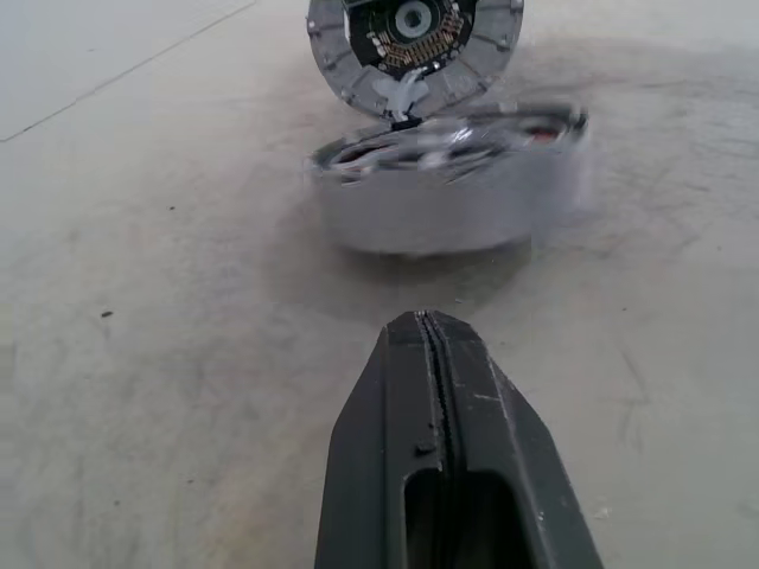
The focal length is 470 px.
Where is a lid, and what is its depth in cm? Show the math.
Position in the image: (428, 56)
Opposite edges: (317, 61), (508, 61)
Apparent size = 508 - 317 = 191 px
True size ≈ 7.8 cm
Distance = focal length · true size / apparent size = 470 · 7.8 / 191 = 19.2 cm
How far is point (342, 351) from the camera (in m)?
0.14
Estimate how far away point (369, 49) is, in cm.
19.0
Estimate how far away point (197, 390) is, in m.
0.13
